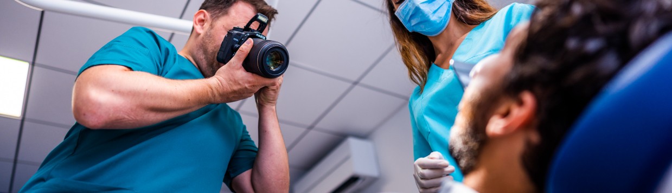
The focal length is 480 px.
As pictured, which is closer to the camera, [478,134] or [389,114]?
[478,134]

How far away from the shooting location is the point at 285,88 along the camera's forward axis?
10.6 feet

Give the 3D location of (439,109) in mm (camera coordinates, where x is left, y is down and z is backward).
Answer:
(-267, 34, -1236)

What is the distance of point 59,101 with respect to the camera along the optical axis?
10.2ft

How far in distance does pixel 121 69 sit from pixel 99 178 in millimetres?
229

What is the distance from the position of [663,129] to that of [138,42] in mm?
1067

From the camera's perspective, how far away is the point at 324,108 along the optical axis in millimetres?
3451

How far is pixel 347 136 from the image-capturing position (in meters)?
3.84

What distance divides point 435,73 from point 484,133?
30.8 inches

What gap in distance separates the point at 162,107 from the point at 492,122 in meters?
0.70

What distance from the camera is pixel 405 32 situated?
1.63m

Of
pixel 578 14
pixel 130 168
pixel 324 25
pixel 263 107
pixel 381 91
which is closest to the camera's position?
pixel 578 14

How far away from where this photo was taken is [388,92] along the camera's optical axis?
3338 mm

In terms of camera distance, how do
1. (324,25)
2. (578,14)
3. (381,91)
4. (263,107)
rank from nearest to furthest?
(578,14) → (263,107) → (324,25) → (381,91)

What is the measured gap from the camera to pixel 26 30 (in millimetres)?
2562

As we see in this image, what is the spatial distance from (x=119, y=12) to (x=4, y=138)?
2.39 meters

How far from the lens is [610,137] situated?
46cm

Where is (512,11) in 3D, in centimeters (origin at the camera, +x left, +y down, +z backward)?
(-47, -23, -127)

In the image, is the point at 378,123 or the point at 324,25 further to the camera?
the point at 378,123

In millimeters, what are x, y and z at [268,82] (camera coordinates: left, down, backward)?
(170, -35, -1211)

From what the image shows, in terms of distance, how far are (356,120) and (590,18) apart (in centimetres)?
311

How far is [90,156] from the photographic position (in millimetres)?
1012

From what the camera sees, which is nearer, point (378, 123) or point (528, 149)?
point (528, 149)
